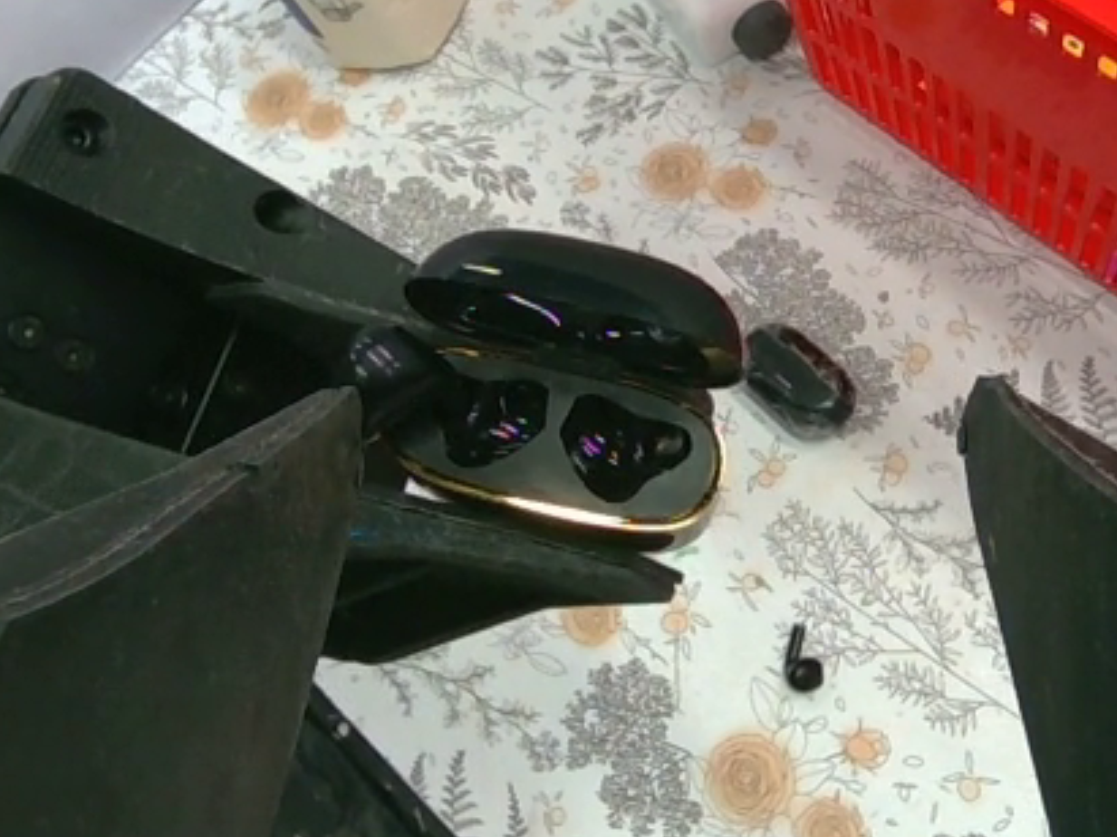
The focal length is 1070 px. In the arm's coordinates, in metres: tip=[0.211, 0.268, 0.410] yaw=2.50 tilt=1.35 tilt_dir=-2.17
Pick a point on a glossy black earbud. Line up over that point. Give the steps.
Glossy black earbud: pixel (621, 452)
Spot straight below the gripper: (682, 448)
Error right in the picture ≈ -0.009 m
Error up in the picture ≈ -0.001 m
Picture right, in the arm's axes = (cos(yaw), sin(yaw)) = (cos(2.50), sin(2.50)) = (-0.801, 0.598)
Picture up, in the arm's axes = (-sin(yaw), cos(yaw)) = (-0.598, -0.801)
Move = error right × picture right + error up × picture up = -0.009 × (-0.801, 0.598) + (-0.001) × (-0.598, -0.801) = (0.008, -0.005) m
New position = tip + move = (0.211, 0.268) + (0.008, -0.005) = (0.219, 0.263) m
Distance to move = √(0.008² + (-0.005)²) = 0.009 m
Lined up before the move (within 0.02 m)? 0.009 < 0.02, so yes
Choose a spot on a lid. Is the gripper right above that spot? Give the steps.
Lid: pixel (582, 305)
Spot straight below the gripper: (682, 448)
Error right in the picture ≈ -0.012 m
Error up in the picture ≈ 0.016 m
Picture right, in the arm's axes = (cos(yaw), sin(yaw)) = (cos(2.50), sin(2.50)) = (-0.801, 0.598)
Picture up, in the arm's axes = (-sin(yaw), cos(yaw)) = (-0.598, -0.801)
Move = error right × picture right + error up × picture up = -0.012 × (-0.801, 0.598) + 0.016 × (-0.598, -0.801) = (0.000, -0.020) m
New position = tip + move = (0.211, 0.268) + (0.000, -0.020) = (0.211, 0.248) m
Distance to move = √(0.000² + (-0.020)²) = 0.02000 m
Lined up (within 0.02 m)? 0.02000 ≥ 0.02, so no
